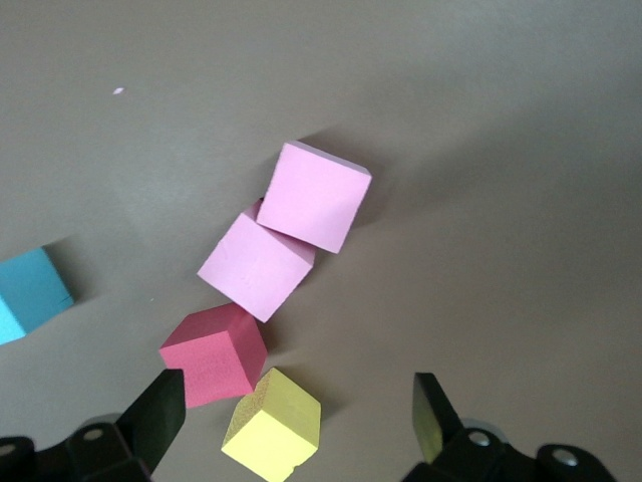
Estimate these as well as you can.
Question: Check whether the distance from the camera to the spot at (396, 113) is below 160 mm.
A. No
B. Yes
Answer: A

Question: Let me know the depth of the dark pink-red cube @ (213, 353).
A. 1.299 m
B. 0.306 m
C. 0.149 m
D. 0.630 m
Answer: B

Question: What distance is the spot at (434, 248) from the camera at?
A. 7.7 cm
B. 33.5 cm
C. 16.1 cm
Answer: B

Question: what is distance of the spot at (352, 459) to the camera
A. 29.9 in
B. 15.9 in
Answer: B

